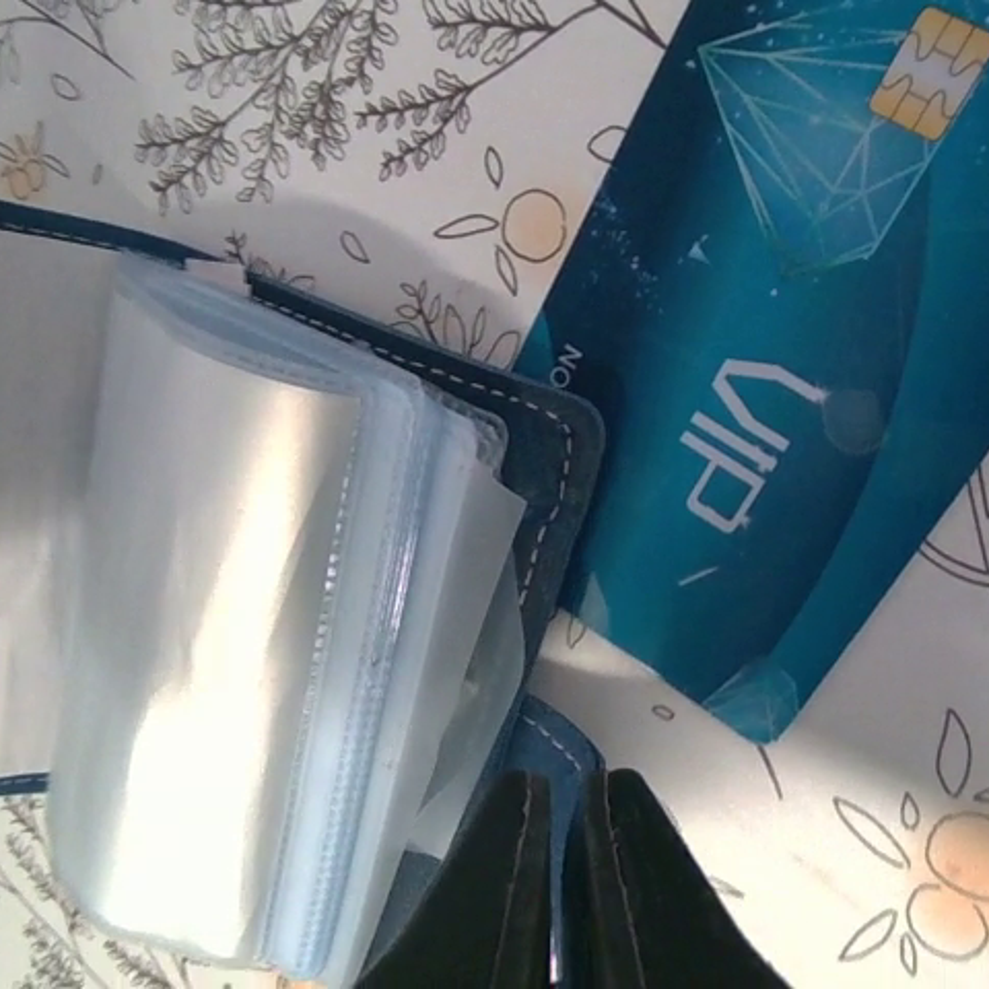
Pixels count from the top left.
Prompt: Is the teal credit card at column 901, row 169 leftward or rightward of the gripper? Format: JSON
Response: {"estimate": "right"}

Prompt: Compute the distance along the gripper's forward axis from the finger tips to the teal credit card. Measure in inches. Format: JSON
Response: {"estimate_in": 1.1}

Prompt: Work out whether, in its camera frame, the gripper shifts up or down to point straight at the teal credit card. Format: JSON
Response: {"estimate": "up"}

